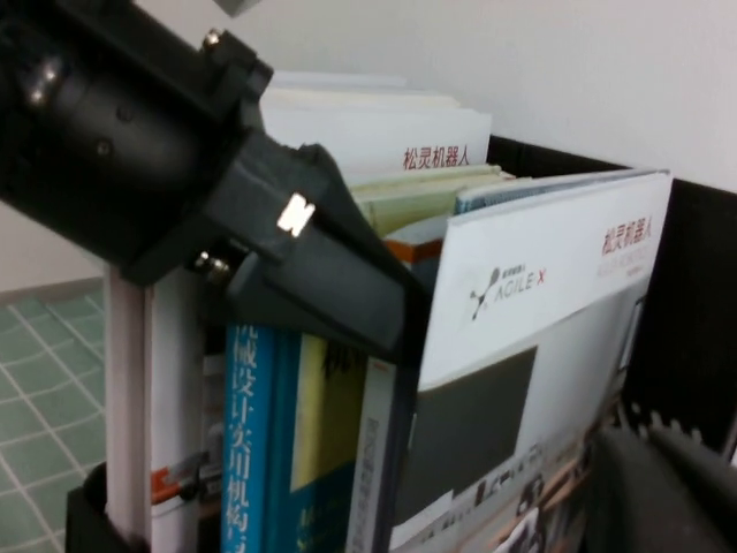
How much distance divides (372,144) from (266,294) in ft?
0.594

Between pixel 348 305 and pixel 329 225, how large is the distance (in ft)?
0.091

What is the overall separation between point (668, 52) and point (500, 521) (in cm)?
29.2

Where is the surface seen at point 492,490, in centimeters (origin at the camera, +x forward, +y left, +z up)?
(30.2, -5.7, -8.9)

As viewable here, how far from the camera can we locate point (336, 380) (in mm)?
271

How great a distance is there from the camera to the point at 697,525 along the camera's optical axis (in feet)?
0.273

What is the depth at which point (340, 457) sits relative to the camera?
0.285 metres

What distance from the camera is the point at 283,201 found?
198mm

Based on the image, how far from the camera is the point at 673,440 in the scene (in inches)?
4.22

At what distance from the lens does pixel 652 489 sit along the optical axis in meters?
0.091

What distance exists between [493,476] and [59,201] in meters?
0.203

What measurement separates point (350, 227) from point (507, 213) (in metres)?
0.058

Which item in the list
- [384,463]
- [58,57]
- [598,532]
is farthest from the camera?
[384,463]

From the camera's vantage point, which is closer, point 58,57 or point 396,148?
point 58,57

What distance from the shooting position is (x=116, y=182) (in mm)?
200

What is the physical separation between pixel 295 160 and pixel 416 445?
109mm

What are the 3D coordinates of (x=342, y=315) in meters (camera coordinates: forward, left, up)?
(0.222, 0.005, -0.010)

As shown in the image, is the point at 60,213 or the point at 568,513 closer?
the point at 60,213

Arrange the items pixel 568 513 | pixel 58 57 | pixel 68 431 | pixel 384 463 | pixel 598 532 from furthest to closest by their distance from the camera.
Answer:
pixel 68 431 > pixel 568 513 > pixel 384 463 > pixel 58 57 > pixel 598 532

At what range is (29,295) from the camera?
0.725 meters

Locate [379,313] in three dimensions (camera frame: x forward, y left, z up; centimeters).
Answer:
(22.9, -0.7, -1.0)

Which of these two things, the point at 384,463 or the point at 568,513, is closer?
the point at 384,463

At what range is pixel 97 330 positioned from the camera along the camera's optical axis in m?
0.671
